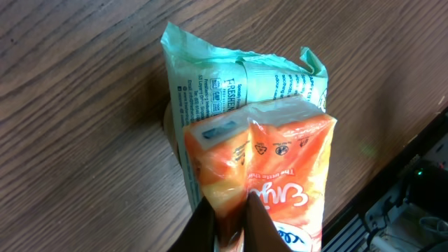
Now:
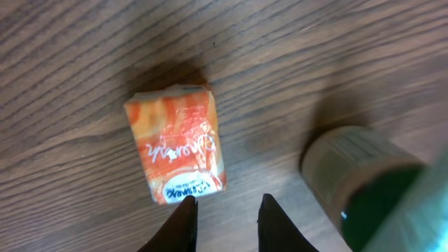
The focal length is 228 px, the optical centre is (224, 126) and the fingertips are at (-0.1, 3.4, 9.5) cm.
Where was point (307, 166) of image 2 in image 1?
[167, 125]
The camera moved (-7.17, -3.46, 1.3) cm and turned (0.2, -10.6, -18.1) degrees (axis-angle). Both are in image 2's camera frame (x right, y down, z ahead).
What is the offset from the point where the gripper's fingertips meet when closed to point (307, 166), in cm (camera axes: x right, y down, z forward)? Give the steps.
In image 1: (167, 125)
Lens distortion: small
Without the rotation = (167, 125) rotated by (-0.2, 10.6, 18.1) degrees = (213, 115)
Parallax in x = 213 - 307 = -94 px
Pixels from centre = 213 - 224 = -11 px
Depth = (focal length * move right - pixels from centre * move ahead) / parallax = (228 * (-7.17) - (-11) * 1.3) / (-94) = (-1634.76 - (-14.3)) / (-94) = -1620.46 / (-94) = 17.2 cm
Right of the camera = (x - centre x) * depth / focal length = (307 - 224) * 17.2 / 228 = 6.3 cm
Down from the camera = (y - centre y) * depth / focal length = (166 - 126) * 17.2 / 228 = 3.0 cm
Offset = (right, down, depth) - fingertips = (6.3, 3.0, 17.2) - (-0.1, 3.4, 9.5) = (6.4, -0.4, 7.7) cm
If I closed now, would that point be between the fingertips? no
